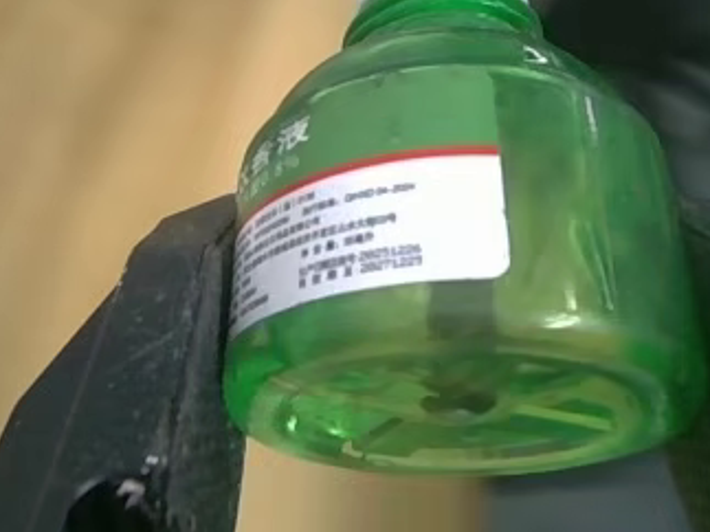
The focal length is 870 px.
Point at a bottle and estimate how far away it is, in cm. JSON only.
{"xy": [458, 260], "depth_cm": 6.4}
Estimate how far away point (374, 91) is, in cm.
7.4
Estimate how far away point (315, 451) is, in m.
0.084
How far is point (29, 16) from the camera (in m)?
0.344
